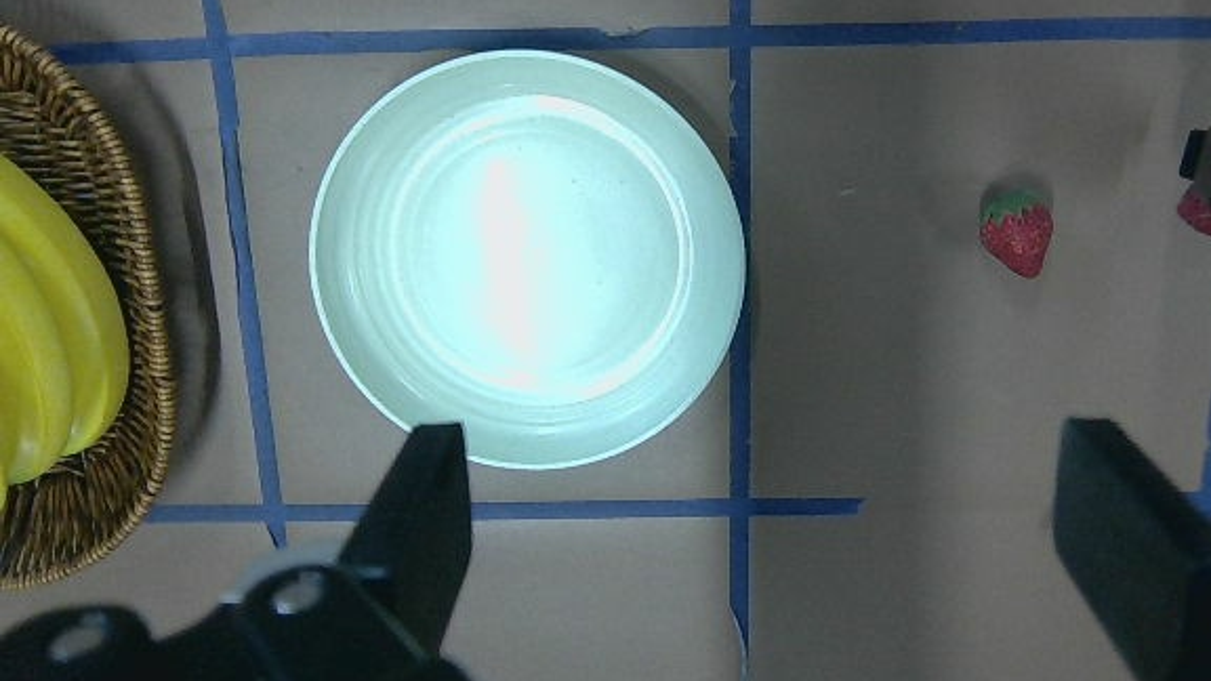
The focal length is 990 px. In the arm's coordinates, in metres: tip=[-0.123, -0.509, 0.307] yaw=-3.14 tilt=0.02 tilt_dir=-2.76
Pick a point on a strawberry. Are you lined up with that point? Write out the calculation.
Strawberry: pixel (1016, 219)
Where the gripper would land: (719, 169)
Error right in the picture ≈ 0.132 m
Error up in the picture ≈ -0.023 m
Picture right, in the arm's axes = (cos(yaw), sin(yaw)) = (cos(-3.14), sin(-3.14)) = (-1.000, -0.002)
Picture up, in the arm's axes = (-sin(yaw), cos(yaw)) = (0.002, -1.000)
Move = error right × picture right + error up × picture up = 0.132 × (-1.000, -0.002) + (-0.023) × (0.002, -1.000) = (-0.132, 0.023) m
Goal = tip + move = (-0.123, -0.509) + (-0.132, 0.023) = (-0.255, -0.486) m
Length of the move = √((-0.132)² + 0.023²) = 0.134 m
Lined up (within 0.02 m)? 0.134 ≥ 0.02, so no
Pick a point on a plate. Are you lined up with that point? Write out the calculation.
Plate: pixel (526, 240)
Where the gripper would land: (719, 169)
Error right in the picture ≈ -0.091 m
Error up in the picture ≈ -0.035 m
Picture right, in the arm's axes = (cos(yaw), sin(yaw)) = (cos(-3.14), sin(-3.14)) = (-1.000, -0.002)
Picture up, in the arm's axes = (-sin(yaw), cos(yaw)) = (0.002, -1.000)
Move = error right × picture right + error up × picture up = -0.091 × (-1.000, -0.002) + (-0.035) × (0.002, -1.000) = (0.091, 0.035) m
Goal = tip + move = (-0.123, -0.509) + (0.091, 0.035) = (-0.032, -0.474) m
Length of the move = √(0.091² + 0.035²) = 0.097 m
Lined up (within 0.02 m)? 0.097 ≥ 0.02, so no
